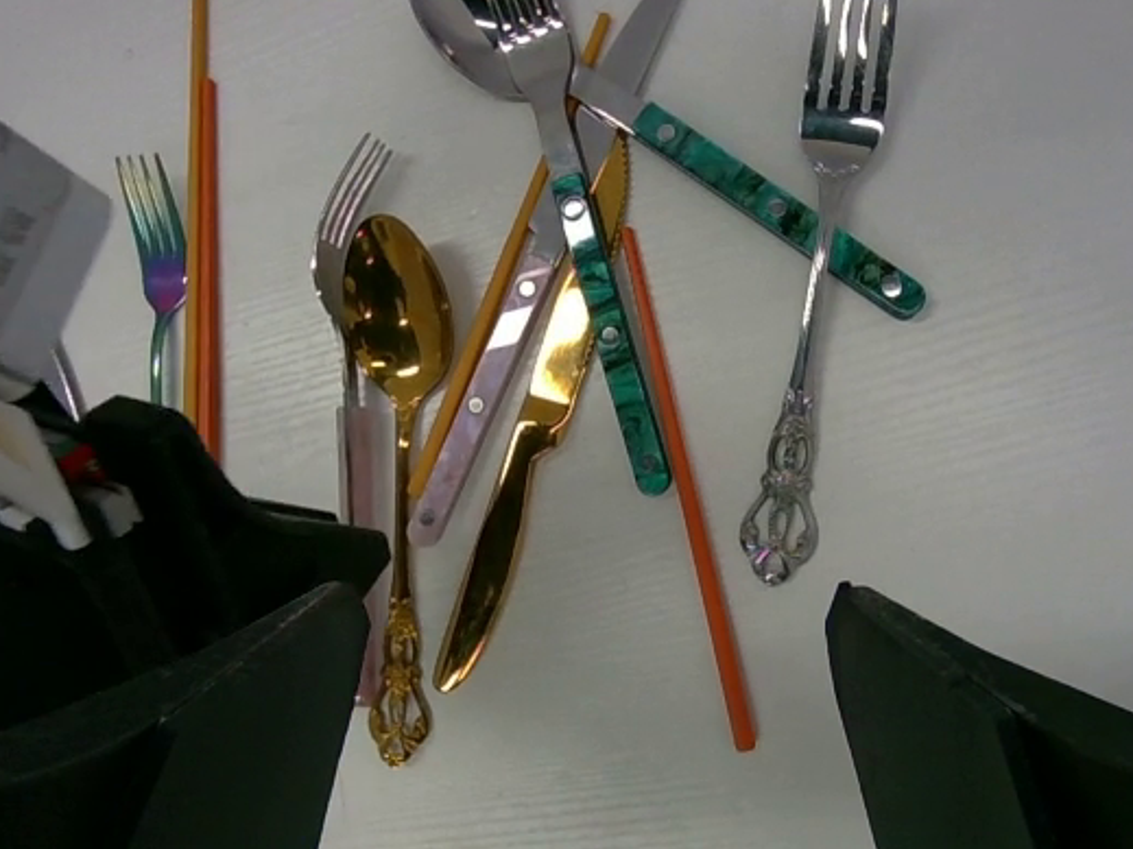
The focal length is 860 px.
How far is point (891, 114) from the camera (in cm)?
28.0
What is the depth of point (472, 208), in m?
0.318
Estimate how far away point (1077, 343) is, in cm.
26.8
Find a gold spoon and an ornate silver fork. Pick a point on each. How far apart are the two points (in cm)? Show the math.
Gold spoon: at (396, 313), depth ≈ 30.0 cm
Ornate silver fork: at (843, 110), depth ≈ 27.6 cm
Difference across the image ≈ 16.2 cm
Depth difference = 30.0 − 27.6 = 2.4 cm
Straight-line distance = √(difference across the image² + depth difference²) = √(16.2² + 2.4²) = 16.4 cm
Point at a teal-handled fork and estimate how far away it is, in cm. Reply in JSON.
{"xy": [153, 214], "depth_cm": 35.1}
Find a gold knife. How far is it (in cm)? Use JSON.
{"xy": [566, 345], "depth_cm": 30.7}
